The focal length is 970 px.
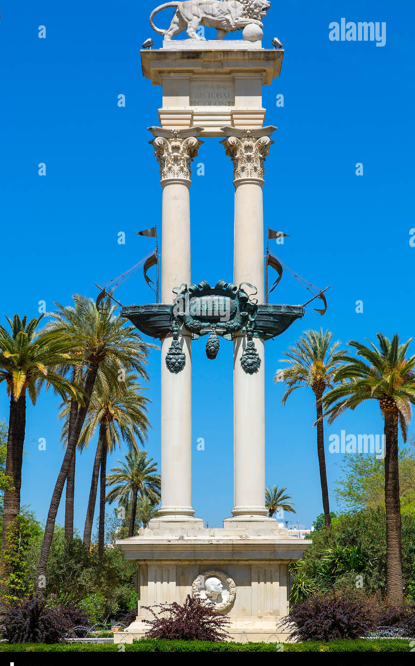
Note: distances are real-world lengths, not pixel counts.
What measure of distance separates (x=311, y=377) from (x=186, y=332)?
89.1ft

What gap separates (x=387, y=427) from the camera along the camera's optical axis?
39676 millimetres

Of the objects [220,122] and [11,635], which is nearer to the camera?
[11,635]

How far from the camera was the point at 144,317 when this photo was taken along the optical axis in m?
28.5

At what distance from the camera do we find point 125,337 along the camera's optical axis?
47882 millimetres

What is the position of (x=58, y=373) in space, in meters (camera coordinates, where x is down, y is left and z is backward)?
(2.06, 7.58, -49.46)

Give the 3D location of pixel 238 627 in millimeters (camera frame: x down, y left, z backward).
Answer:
(7727, -819, -25577)

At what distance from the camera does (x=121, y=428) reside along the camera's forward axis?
54.3 meters

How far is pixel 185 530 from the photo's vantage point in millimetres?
26534

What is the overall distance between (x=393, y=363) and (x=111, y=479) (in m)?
39.0

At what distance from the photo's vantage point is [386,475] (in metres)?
40.0

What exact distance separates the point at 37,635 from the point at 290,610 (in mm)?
6493

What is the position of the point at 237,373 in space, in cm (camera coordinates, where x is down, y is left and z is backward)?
(117, -86, -2823)

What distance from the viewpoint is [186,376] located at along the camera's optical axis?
92.4ft

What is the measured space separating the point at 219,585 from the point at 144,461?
5052 centimetres

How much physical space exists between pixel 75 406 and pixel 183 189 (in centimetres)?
2125

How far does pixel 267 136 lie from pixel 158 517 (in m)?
11.7

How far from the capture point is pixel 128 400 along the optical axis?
54290 mm

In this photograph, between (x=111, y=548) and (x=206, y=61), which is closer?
(x=206, y=61)

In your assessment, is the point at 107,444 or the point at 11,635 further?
the point at 107,444

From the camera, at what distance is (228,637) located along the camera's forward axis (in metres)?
24.3
